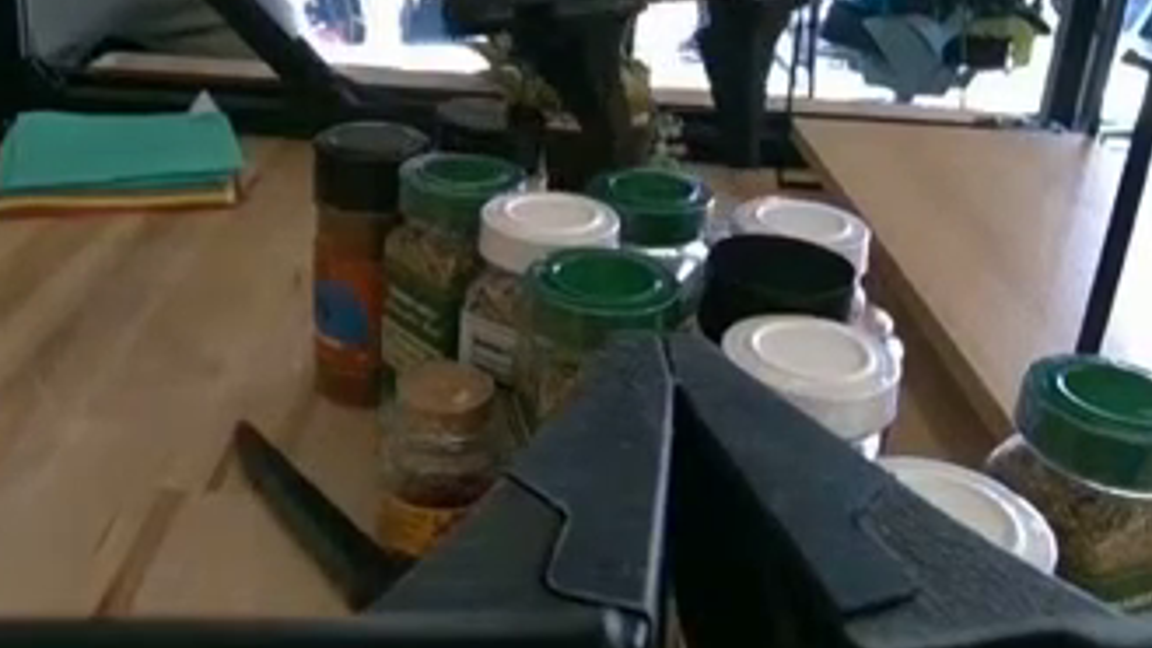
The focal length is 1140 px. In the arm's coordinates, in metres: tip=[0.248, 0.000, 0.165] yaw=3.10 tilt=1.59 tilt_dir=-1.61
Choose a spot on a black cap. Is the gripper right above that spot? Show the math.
Black cap: pixel (369, 148)
Spot straight below the gripper: below the picture
Error right in the picture ≈ -0.073 m
Error up in the picture ≈ 0.300 m
Picture right, in the arm's axes = (cos(yaw), sin(yaw)) = (cos(3.10), sin(3.10)) = (-0.999, 0.042)
Picture up, in the arm's axes = (-sin(yaw), cos(yaw)) = (-0.042, -0.999)
Move = error right × picture right + error up × picture up = -0.073 × (-0.999, 0.042) + 0.300 × (-0.042, -0.999) = (0.060, -0.303) m
Goal = tip + move = (0.248, 0.000) + (0.060, -0.303) = (0.308, -0.303) m
Length of the move = √(0.060² + (-0.303)²) = 0.309 m
Lined up (within 0.02 m)? 0.309 ≥ 0.02, so no
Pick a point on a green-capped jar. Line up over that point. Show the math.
Green-capped jar: pixel (432, 257)
Spot straight below the gripper: below the picture
Error right in the picture ≈ -0.044 m
Error up in the picture ≈ 0.264 m
Picture right, in the arm's axes = (cos(yaw), sin(yaw)) = (cos(3.10), sin(3.10)) = (-0.999, 0.042)
Picture up, in the arm's axes = (-sin(yaw), cos(yaw)) = (-0.042, -0.999)
Move = error right × picture right + error up × picture up = -0.044 × (-0.999, 0.042) + 0.264 × (-0.042, -0.999) = (0.033, -0.266) m
Goal = tip + move = (0.248, 0.000) + (0.033, -0.266) = (0.281, -0.266) m
Length of the move = √(0.033² + (-0.266)²) = 0.268 m
Lined up before the move (within 0.02 m)? 0.268 ≥ 0.02, so no
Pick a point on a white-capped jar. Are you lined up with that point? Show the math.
White-capped jar: pixel (540, 222)
Spot straight below the gripper: below the picture
Error right in the picture ≈ -0.009 m
Error up in the picture ≈ 0.233 m
Picture right, in the arm's axes = (cos(yaw), sin(yaw)) = (cos(3.10), sin(3.10)) = (-0.999, 0.042)
Picture up, in the arm's axes = (-sin(yaw), cos(yaw)) = (-0.042, -0.999)
Move = error right × picture right + error up × picture up = -0.009 × (-0.999, 0.042) + 0.233 × (-0.042, -0.999) = (-0.001, -0.233) m
Goal = tip + move = (0.248, 0.000) + (-0.001, -0.233) = (0.247, -0.233) m
Length of the move = √((-0.001)² + (-0.233)²) = 0.233 m
Lined up (within 0.02 m)? 0.233 ≥ 0.02, so no
